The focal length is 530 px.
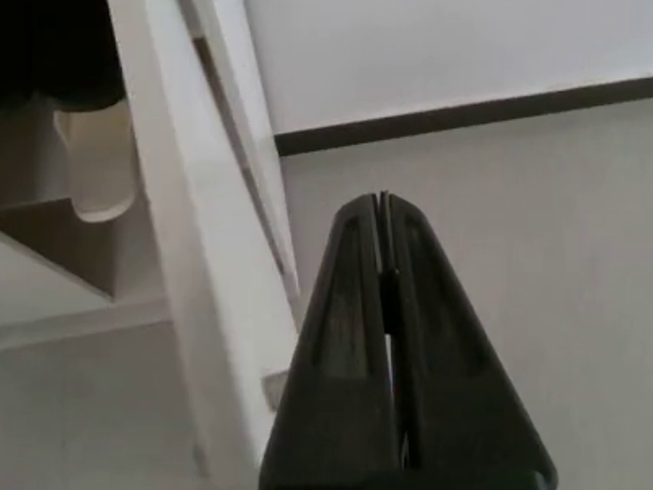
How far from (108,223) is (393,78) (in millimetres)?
561

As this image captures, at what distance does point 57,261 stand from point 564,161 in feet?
3.03

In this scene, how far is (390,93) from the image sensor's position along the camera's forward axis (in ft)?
3.22

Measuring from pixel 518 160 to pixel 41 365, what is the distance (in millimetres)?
975

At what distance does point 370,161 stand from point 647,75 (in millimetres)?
562

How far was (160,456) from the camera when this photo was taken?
90.8 centimetres

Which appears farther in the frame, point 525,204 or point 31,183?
point 525,204

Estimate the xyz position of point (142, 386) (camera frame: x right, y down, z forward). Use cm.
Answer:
(-33.2, 25.6, 97.2)

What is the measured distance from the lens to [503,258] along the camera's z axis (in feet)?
3.15

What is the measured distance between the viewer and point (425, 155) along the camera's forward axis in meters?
1.02

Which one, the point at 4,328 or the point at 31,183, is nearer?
the point at 31,183

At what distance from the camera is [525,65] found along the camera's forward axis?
953 millimetres

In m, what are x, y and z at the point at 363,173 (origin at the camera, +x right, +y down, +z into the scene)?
(0.073, -0.138, 1.025)

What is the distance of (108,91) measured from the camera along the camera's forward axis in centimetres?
43.0

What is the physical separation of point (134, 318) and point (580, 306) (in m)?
0.82

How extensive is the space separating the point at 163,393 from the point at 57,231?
0.34 m

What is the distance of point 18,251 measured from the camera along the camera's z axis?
25.16 inches

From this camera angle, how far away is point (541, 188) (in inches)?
38.81

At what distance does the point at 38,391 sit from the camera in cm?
98.1

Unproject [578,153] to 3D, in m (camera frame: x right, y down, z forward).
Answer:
(0.481, -0.174, 0.995)
